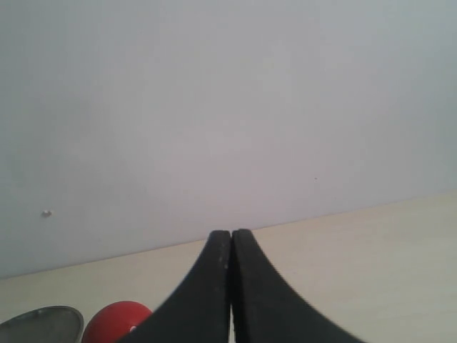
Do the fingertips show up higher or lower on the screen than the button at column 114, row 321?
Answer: higher
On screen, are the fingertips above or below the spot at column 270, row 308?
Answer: above
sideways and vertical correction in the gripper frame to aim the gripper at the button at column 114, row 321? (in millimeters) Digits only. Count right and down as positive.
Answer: -129, 246
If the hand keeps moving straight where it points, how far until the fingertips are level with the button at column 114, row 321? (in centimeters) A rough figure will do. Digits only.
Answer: 22
